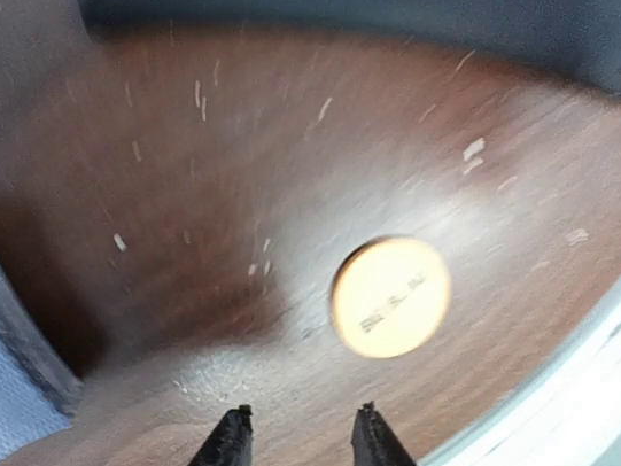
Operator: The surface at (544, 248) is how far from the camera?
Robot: About 0.163 m
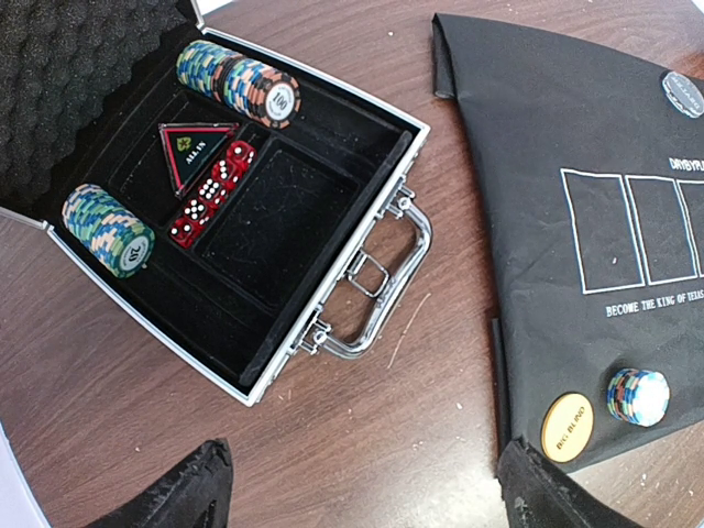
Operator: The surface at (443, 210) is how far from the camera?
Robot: About 0.249 m
